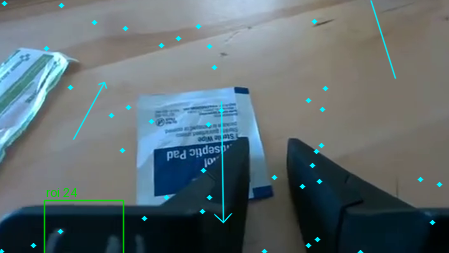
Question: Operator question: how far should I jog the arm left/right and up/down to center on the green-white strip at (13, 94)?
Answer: left 12.3cm and up 1.8cm

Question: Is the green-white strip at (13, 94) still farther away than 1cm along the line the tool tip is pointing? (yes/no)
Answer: yes

